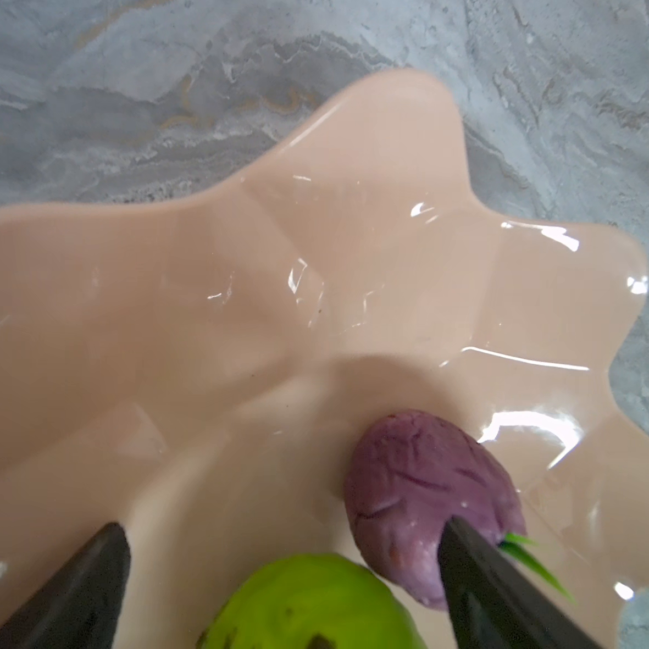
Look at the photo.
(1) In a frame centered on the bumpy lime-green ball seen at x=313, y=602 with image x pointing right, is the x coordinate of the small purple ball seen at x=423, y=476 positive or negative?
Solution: positive
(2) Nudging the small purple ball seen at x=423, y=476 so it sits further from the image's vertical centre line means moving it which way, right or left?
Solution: right
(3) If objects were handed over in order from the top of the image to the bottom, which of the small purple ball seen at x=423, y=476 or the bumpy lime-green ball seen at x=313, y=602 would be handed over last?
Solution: the bumpy lime-green ball
